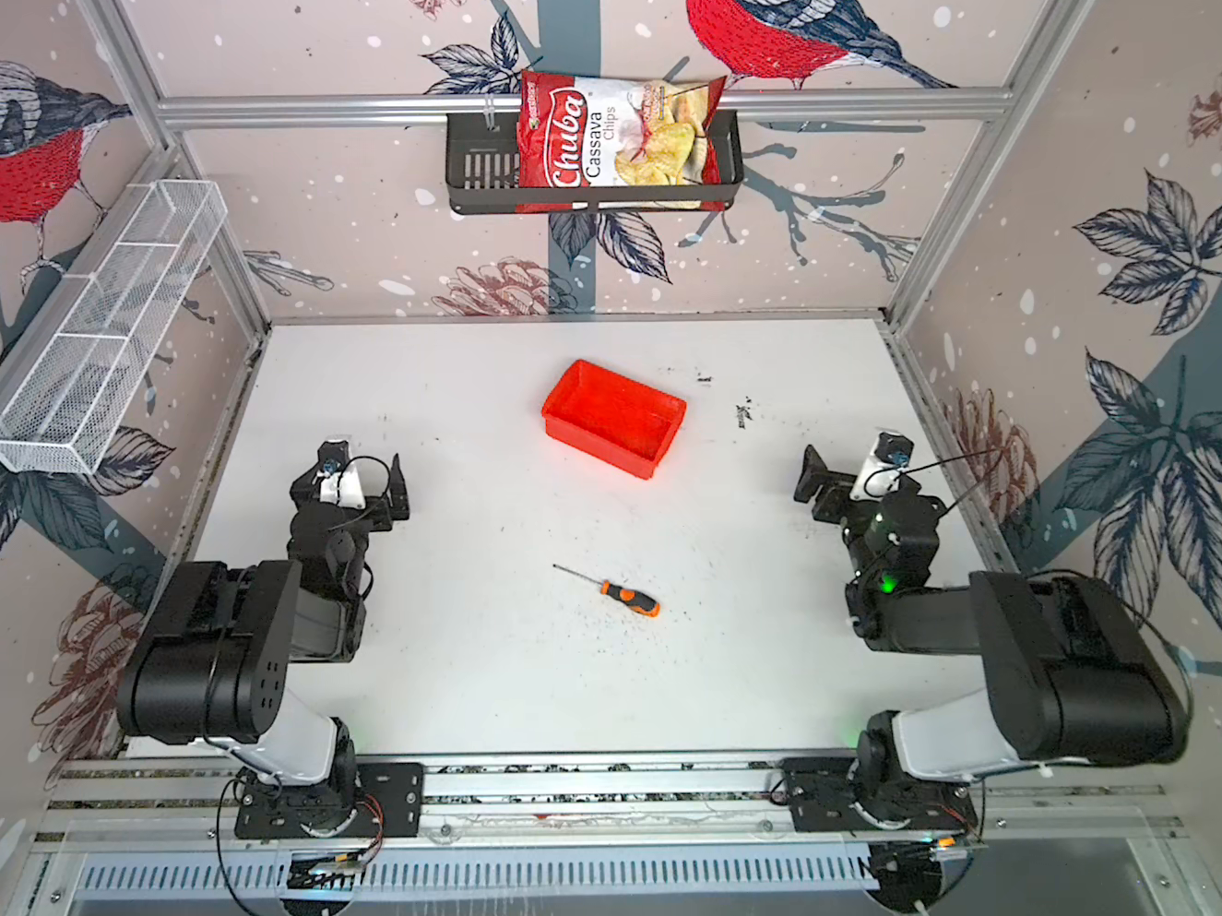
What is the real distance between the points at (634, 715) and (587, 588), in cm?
16.3
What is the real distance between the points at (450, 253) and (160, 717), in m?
0.856
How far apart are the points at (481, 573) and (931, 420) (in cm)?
79.6
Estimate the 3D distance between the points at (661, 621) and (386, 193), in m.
0.763
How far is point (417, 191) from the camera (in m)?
1.084
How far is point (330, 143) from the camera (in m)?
1.021
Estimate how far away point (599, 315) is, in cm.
127.8
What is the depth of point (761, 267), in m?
1.207
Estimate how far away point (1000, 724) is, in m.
0.482
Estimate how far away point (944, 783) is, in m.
0.641
